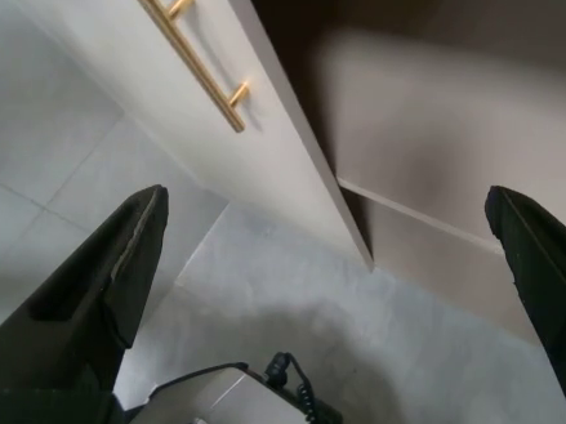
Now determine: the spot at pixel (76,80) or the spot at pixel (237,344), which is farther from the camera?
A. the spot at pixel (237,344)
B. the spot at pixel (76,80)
A. the spot at pixel (237,344)
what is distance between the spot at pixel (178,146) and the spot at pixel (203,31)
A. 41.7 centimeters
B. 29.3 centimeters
A. 41.7 centimeters
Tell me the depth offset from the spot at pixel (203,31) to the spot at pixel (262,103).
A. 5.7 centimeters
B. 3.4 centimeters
A. 5.7 centimeters
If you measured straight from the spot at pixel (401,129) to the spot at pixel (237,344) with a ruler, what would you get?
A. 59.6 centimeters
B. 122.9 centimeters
A. 59.6 centimeters
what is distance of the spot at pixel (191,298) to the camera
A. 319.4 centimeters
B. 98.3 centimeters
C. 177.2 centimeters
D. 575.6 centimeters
B. 98.3 centimeters
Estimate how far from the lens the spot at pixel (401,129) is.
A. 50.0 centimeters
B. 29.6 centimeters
A. 50.0 centimeters
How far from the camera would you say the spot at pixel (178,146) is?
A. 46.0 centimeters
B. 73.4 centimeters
B. 73.4 centimeters
